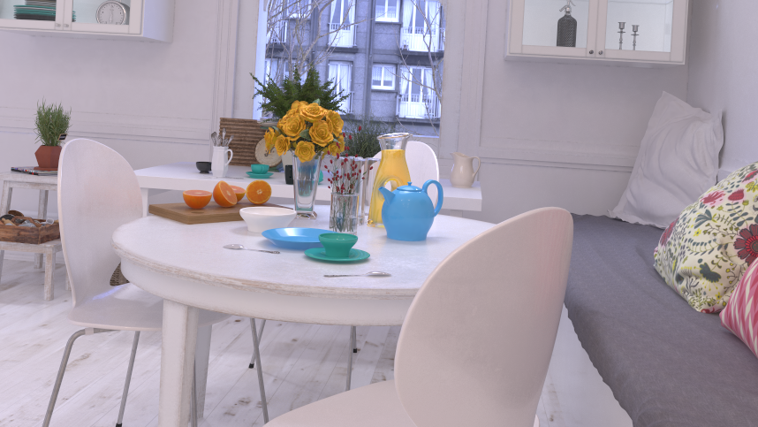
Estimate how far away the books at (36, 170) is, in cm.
387.6
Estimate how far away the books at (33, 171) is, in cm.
387.6
